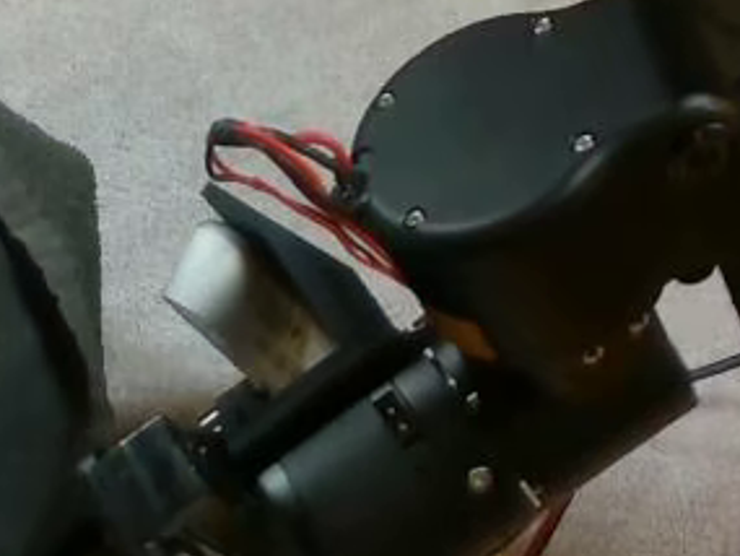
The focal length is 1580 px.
(1) Depth reading at the surface at [125, 414]? Measure in centimeters.
Solution: 50.0
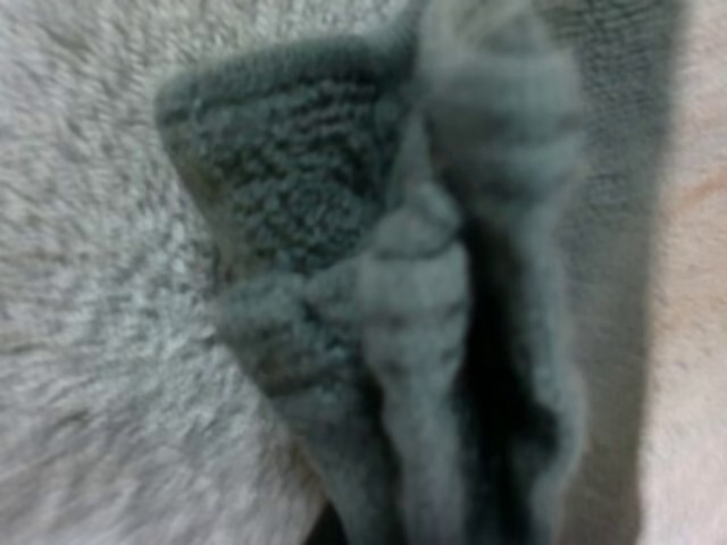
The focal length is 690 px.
(2) Depth reading at the surface at [707, 236]? Measure in centimeters.
Solution: 24.0
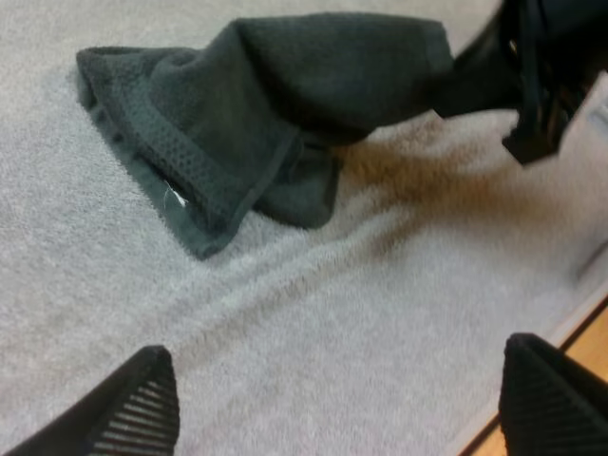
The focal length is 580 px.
(3) Depth reading at the surface at [136, 411]? Measure in centimeters.
Solution: 8.5
